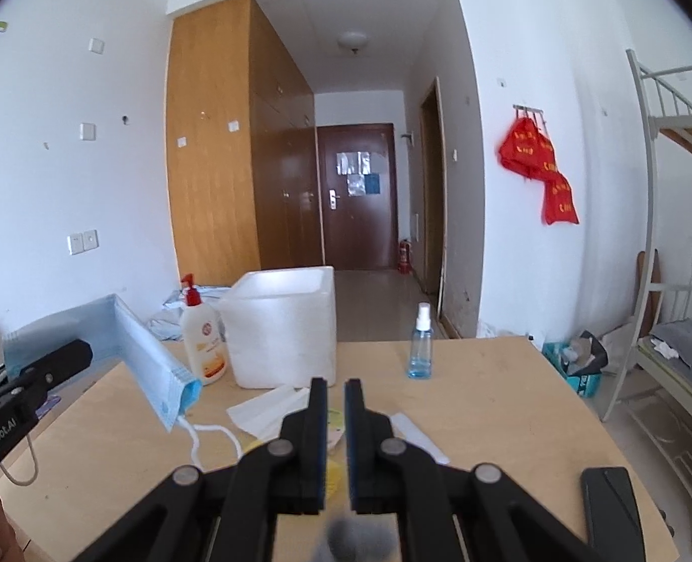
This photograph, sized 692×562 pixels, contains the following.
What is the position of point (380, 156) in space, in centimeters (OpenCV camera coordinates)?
(47.2, -167.5, 387.5)

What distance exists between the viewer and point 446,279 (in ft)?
7.687

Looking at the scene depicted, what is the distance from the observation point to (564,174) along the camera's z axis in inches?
54.42

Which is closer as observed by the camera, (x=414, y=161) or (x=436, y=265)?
(x=436, y=265)

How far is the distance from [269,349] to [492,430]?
1.155 ft

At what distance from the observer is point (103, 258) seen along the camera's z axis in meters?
1.124

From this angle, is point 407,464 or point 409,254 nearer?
point 407,464

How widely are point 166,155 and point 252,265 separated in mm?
937

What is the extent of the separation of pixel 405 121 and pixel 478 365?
4001 millimetres

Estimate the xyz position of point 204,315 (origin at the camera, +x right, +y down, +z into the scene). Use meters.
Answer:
(-0.239, 0.056, 0.480)

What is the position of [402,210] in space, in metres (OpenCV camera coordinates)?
(0.763, -0.960, 4.056)

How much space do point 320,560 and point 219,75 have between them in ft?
6.899

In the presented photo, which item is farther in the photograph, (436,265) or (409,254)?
(409,254)

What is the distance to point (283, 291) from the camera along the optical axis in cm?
59.2

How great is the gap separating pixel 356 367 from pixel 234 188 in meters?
1.466

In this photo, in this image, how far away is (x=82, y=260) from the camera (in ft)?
3.237

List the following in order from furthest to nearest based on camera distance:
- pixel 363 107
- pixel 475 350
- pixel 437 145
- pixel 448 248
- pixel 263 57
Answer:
pixel 363 107 > pixel 437 145 > pixel 448 248 > pixel 263 57 > pixel 475 350

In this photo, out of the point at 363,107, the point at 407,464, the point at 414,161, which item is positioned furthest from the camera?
the point at 363,107

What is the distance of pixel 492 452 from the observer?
12.34 inches

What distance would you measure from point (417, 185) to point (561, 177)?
2071 mm

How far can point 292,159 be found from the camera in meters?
2.567

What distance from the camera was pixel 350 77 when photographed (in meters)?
3.143

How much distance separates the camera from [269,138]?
1921 millimetres
